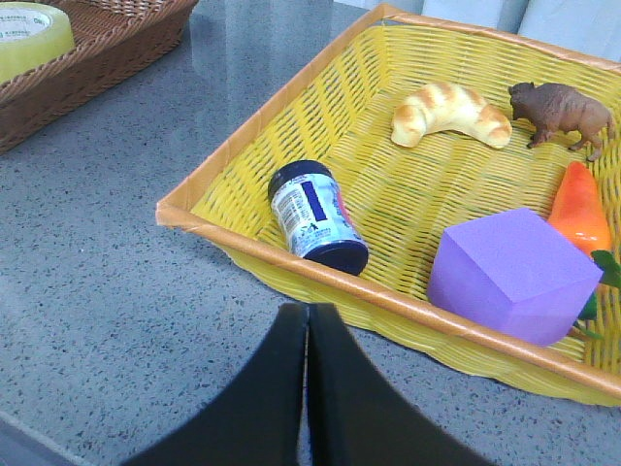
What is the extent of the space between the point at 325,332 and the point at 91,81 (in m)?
0.41

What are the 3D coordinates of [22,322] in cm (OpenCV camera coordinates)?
(-16.4, 5.6, 27.0)

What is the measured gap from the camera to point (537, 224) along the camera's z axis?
9.94 inches

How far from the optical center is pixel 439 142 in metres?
0.39

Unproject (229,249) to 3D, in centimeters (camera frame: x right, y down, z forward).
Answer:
(-4.3, 1.4, 24.2)

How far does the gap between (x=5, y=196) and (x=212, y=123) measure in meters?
0.17

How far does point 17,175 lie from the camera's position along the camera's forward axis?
35.5 centimetres

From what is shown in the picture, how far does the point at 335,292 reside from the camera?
226 mm

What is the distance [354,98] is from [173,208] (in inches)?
8.28

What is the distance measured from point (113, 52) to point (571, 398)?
0.43 meters

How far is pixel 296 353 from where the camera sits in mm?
88

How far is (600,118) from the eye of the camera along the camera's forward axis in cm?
35.5

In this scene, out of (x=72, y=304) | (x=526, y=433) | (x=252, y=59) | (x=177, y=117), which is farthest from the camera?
(x=252, y=59)

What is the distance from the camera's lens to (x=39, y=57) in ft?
1.31

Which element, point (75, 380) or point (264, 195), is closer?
point (75, 380)

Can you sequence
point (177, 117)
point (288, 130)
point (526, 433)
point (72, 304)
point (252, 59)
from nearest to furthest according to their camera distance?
point (526, 433), point (72, 304), point (288, 130), point (177, 117), point (252, 59)

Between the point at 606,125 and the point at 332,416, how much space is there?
383mm

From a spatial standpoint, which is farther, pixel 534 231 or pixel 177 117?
pixel 177 117

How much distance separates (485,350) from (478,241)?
0.194ft

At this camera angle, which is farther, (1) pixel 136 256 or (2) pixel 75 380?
(1) pixel 136 256

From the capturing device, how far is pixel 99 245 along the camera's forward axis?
1.024ft

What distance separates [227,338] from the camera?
0.27 m

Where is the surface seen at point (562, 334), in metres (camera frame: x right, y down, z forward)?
(0.129, 0.058, 0.250)
